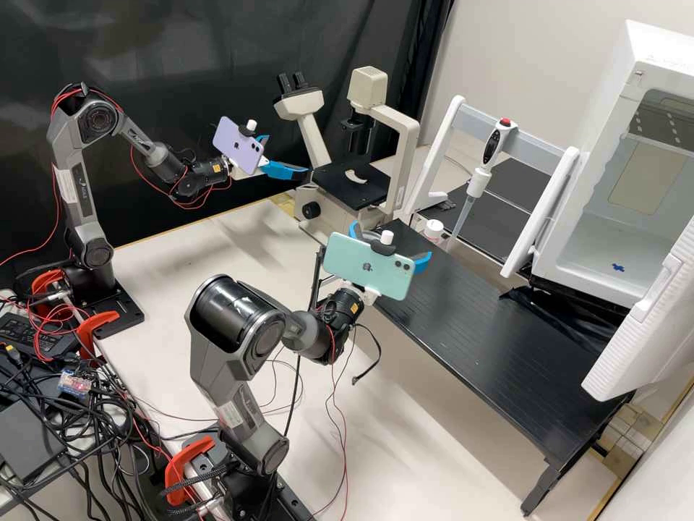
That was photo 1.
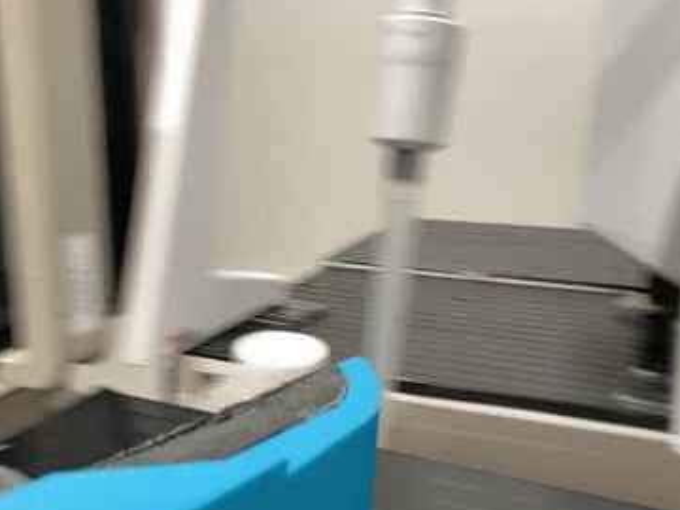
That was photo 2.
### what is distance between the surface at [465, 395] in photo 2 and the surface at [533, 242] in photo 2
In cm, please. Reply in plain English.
A string stretched from the surface at [465, 395] in photo 2 to the surface at [533, 242] in photo 2 would measure 37.6 centimeters.

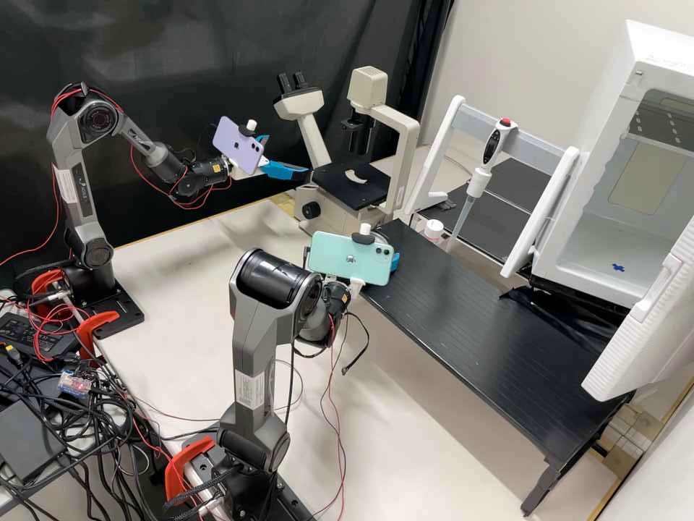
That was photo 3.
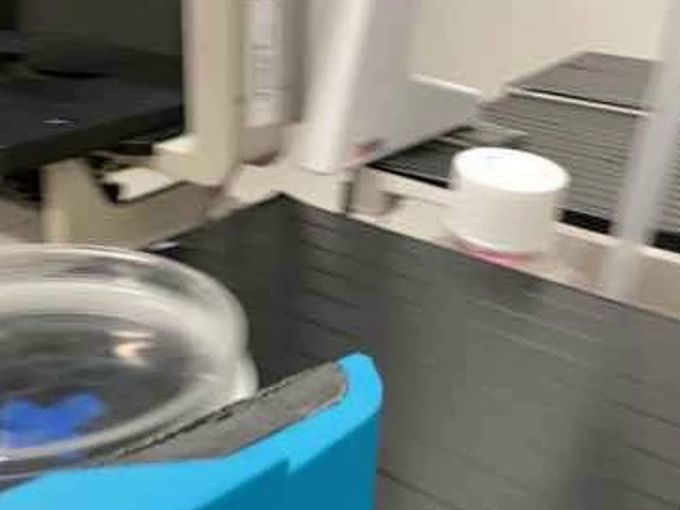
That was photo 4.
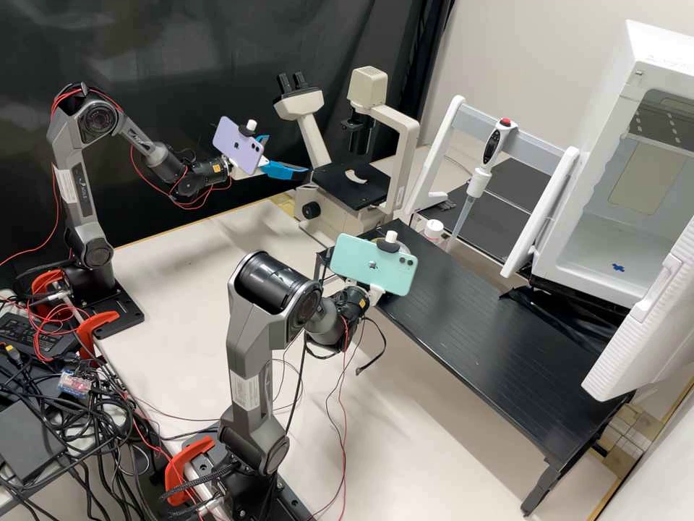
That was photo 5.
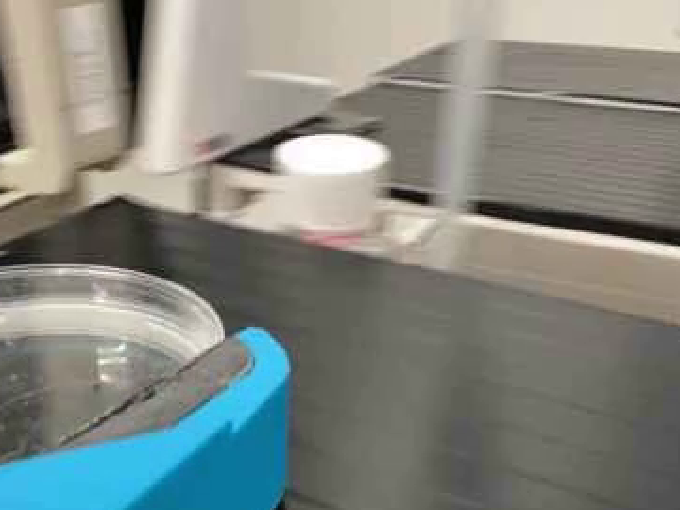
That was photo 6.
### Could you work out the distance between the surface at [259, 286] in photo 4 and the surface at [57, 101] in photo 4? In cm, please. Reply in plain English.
The Euclidean distance from the surface at [259, 286] in photo 4 to the surface at [57, 101] in photo 4 measures 17.1 centimeters.

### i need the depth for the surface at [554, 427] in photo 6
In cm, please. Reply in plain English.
From the lens, the surface at [554, 427] in photo 6 is about 20.3 centimeters away.

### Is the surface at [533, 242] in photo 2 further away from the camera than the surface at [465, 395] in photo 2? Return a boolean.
True

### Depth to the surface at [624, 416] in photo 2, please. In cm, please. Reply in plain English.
Looking through the camera, the surface at [624, 416] in photo 2 is about 38.3 centimeters away.

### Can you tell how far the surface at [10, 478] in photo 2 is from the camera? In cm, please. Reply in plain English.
The surface at [10, 478] in photo 2 appears at a camera distance of 29.7 centimeters.

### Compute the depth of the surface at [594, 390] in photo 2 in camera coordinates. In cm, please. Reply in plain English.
Relative to the camera, the surface at [594, 390] in photo 2 sits at a depth of 41.0 centimeters.

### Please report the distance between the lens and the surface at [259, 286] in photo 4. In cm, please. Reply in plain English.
The depth of the surface at [259, 286] in photo 4 is 26.9 centimeters.

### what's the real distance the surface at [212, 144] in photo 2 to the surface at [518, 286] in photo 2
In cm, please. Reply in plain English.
Straight-line distance, the surface at [212, 144] in photo 2 to the surface at [518, 286] in photo 2: 26.7 centimeters.

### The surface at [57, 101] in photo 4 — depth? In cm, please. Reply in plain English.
The surface at [57, 101] in photo 4 is at a depth of 38.4 centimeters.

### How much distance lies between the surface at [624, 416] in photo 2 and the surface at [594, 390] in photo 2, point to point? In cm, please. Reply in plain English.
The segment joining the surface at [624, 416] in photo 2 and the surface at [594, 390] in photo 2 has a length of 2.9 centimeters.

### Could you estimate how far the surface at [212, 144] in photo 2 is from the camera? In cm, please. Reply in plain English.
The estimated depth of the surface at [212, 144] in photo 2 from the camera is 46.6 centimeters.

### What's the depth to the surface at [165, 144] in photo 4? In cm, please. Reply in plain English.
Measured from the camera, the surface at [165, 144] in photo 4 is 36.7 centimeters away.

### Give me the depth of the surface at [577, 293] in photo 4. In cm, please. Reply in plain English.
From the lens, the surface at [577, 293] in photo 4 is about 27.7 centimeters away.

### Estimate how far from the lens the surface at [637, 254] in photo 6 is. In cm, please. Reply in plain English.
The range from the camera to the surface at [637, 254] in photo 6 is 32.3 centimeters.

